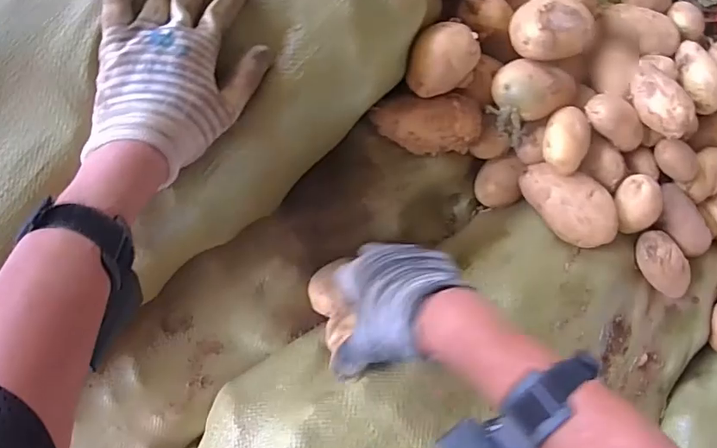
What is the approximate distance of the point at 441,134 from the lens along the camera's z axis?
49.3 centimetres

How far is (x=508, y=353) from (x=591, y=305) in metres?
0.242

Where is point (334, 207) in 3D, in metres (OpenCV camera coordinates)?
(-0.023, -0.016, 0.506)

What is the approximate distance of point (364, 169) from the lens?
1.689 feet

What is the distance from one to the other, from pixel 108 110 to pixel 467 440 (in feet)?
1.040

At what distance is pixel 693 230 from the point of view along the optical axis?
518 millimetres

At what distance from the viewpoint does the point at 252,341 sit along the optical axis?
49.8 cm

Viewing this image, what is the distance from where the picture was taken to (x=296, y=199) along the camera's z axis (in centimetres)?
48.8

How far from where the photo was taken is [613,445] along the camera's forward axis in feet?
0.801

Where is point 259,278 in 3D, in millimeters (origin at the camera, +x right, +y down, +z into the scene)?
(-93, 50, 492)

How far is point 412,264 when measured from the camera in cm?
38.2

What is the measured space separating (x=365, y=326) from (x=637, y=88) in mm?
370

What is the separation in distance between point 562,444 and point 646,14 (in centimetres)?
51.2

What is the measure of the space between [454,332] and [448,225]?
0.271 metres

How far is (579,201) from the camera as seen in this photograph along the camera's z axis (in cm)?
48.0

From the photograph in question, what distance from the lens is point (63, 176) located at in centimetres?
32.2

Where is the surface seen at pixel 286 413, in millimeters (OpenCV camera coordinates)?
(-61, 158, 421)
